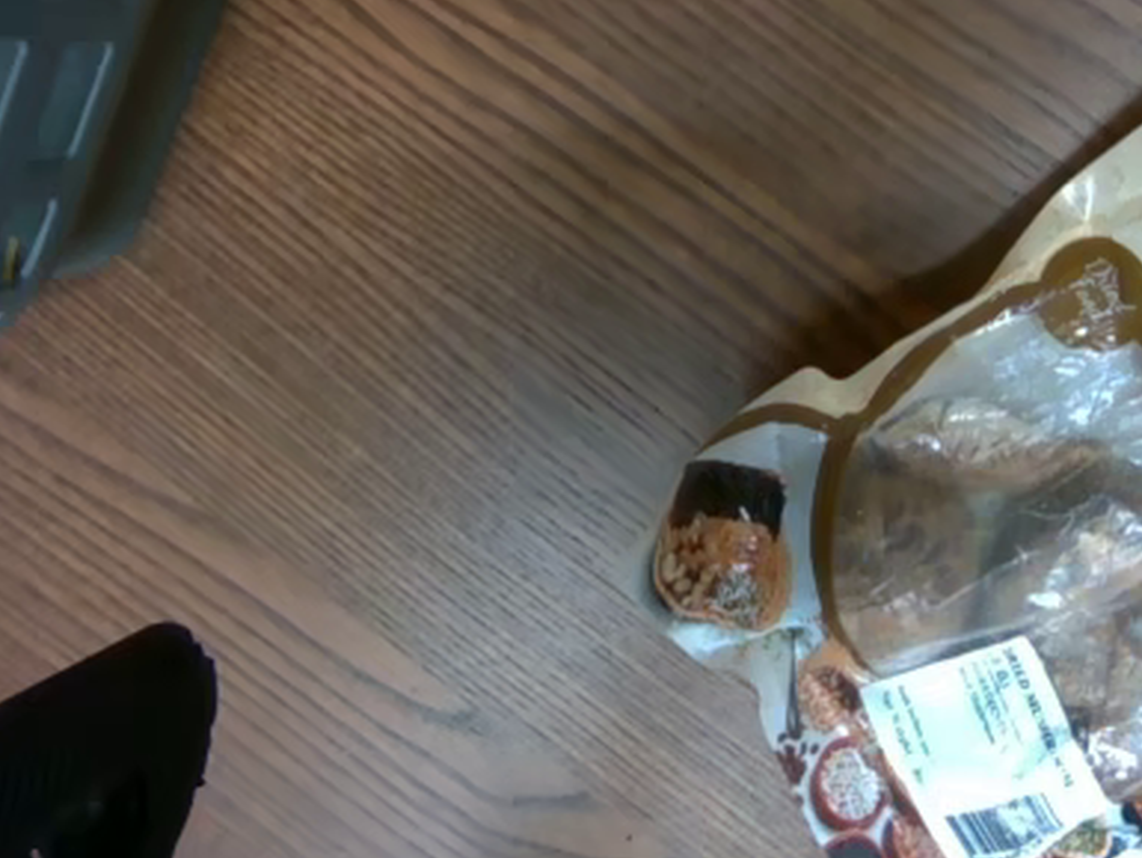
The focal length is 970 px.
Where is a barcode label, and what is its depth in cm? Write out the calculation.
Position in the image: (983, 752)
Endpoints: (908, 795), (1062, 718)
Span in the image = sqrt((1062 - 908)**2 + (795 - 718)**2) = 172 px
Real span ~ 3.8 cm
Distance from the camera = focal length * real span / span in the image = 970 * 3.8 / 172 = 21.4 cm
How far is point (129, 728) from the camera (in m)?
0.079
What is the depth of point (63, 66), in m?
0.182
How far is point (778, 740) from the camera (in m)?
0.217
